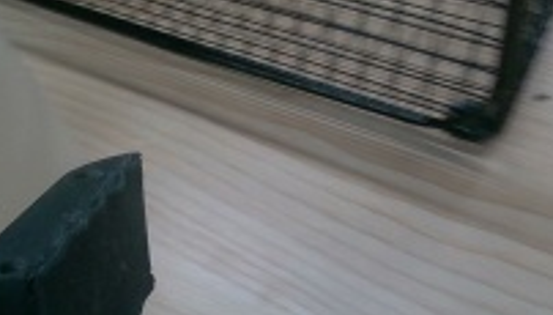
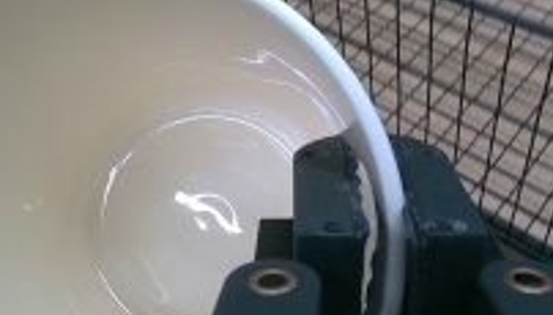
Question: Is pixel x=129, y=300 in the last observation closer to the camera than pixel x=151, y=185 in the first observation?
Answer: Yes.

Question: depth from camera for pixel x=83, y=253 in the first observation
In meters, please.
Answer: About 0.07m.

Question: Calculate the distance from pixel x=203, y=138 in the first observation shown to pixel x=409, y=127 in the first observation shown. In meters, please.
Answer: About 0.08m.

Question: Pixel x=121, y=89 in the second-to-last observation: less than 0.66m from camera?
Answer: Yes.

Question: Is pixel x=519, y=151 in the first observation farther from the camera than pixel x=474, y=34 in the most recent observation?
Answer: No.

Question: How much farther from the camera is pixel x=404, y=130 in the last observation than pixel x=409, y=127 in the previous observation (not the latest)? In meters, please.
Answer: 0.04m.

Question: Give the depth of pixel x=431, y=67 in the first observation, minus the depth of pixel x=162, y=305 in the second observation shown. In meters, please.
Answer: 0.10m.

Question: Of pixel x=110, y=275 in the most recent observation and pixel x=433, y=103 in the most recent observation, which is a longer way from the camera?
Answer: Pixel x=433, y=103 in the most recent observation.

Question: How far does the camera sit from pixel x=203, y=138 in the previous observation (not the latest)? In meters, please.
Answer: About 0.24m.

